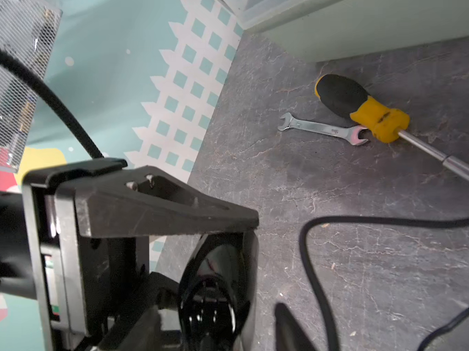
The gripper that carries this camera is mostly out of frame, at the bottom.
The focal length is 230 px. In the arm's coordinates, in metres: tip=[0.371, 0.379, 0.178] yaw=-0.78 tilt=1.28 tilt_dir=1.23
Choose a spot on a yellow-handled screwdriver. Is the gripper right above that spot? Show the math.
Yellow-handled screwdriver: at (369, 116)
Where the gripper would land: (393, 343)
Error right in the image ≈ 0.055 m (as if seen from straight overhead; perspective puts the point's pixel left of the landing spot)
Error up in the image ≈ 0.162 m
Image right, in the arm's axes = (cos(yaw), sin(yaw)) = (cos(-0.78), sin(-0.78)) = (0.711, -0.703)
Image up, in the arm's axes = (-sin(yaw), cos(yaw)) = (0.703, 0.711)
Move = error right × image right + error up × image up = 0.055 × (0.711, -0.703) + 0.162 × (0.703, 0.711) = (0.153, 0.077) m
New position = tip + move = (0.371, 0.379) + (0.153, 0.077) = (0.524, 0.456) m
Distance to move = √(0.153² + 0.077²) = 0.171 m
Lined up (within 0.02 m)? 0.171 ≥ 0.02, so no
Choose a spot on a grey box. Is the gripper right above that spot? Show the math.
Grey box: at (397, 26)
Where the gripper would land: (393, 343)
Error right in the image ≈ 0.103 m
Error up in the image ≈ 0.207 m
Image right, in the arm's axes = (cos(yaw), sin(yaw)) = (cos(-0.78), sin(-0.78)) = (0.711, -0.703)
Image up, in the arm's axes = (-sin(yaw), cos(yaw)) = (0.703, 0.711)
Move = error right × image right + error up × image up = 0.103 × (0.711, -0.703) + 0.207 × (0.703, 0.711) = (0.219, 0.075) m
New position = tip + move = (0.371, 0.379) + (0.219, 0.075) = (0.590, 0.454) m
Distance to move = √(0.219² + 0.075²) = 0.231 m
Lined up (within 0.02 m)? 0.231 ≥ 0.02, so no
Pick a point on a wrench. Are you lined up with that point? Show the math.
Wrench: at (322, 127)
Where the gripper would land: (393, 343)
Error right in the image ≈ 0.007 m (as if seen from straight overhead; perspective puts the point's pixel left of the landing spot)
Error up in the image ≈ 0.206 m
Image right, in the arm's axes = (cos(yaw), sin(yaw)) = (cos(-0.78), sin(-0.78)) = (0.711, -0.703)
Image up, in the arm's axes = (-sin(yaw), cos(yaw)) = (0.703, 0.711)
Move = error right × image right + error up × image up = 0.007 × (0.711, -0.703) + 0.206 × (0.703, 0.711) = (0.150, 0.142) m
New position = tip + move = (0.371, 0.379) + (0.150, 0.142) = (0.521, 0.521) m
Distance to move = √(0.150² + 0.142²) = 0.207 m
Lined up (within 0.02 m)? 0.207 ≥ 0.02, so no
